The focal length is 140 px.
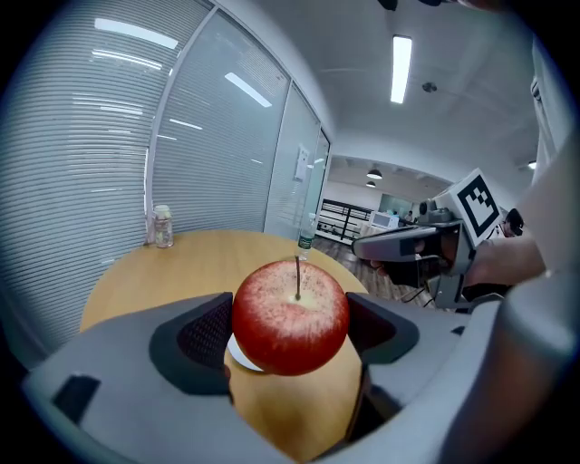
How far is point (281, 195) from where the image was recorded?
1.622 metres

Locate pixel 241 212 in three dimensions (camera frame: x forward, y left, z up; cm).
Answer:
(113.9, 42.4, 14.9)

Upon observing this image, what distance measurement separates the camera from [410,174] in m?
3.600

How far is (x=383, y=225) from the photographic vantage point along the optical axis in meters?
2.041

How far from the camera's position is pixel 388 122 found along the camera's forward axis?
2.222 m

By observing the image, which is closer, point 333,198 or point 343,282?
point 343,282

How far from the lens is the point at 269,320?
2.68 inches

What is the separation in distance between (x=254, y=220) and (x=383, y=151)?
3.108 metres

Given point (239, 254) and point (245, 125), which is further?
point (245, 125)

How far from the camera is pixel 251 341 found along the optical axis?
2.60 inches

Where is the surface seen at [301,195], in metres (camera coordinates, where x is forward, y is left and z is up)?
(2.135, -0.173, 0.550)

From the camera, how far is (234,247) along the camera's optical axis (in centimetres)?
62.6

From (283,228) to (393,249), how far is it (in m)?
1.785

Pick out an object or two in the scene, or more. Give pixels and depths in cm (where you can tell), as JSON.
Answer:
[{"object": "apple", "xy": [291, 315], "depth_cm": 7.1}, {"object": "wooden table", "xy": [209, 264], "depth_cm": 45.9}, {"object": "plate", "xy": [240, 354]}]

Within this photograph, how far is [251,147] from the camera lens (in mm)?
1002

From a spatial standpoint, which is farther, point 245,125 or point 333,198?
point 333,198

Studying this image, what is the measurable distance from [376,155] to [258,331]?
11.621 ft

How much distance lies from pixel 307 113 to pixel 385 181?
12.934 feet
